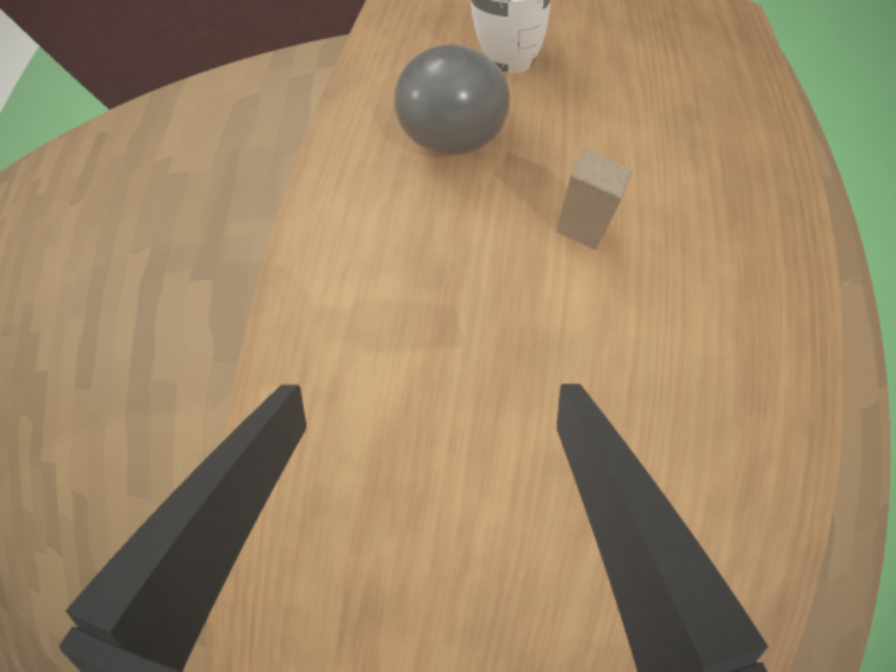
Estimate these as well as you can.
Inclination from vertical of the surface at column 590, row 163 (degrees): 90°
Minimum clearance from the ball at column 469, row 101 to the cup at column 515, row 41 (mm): 25 mm
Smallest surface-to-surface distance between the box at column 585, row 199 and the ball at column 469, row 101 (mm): 52 mm
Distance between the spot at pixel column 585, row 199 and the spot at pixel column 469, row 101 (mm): 77 mm
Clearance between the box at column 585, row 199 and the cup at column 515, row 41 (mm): 106 mm
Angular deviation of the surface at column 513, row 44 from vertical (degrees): 6°
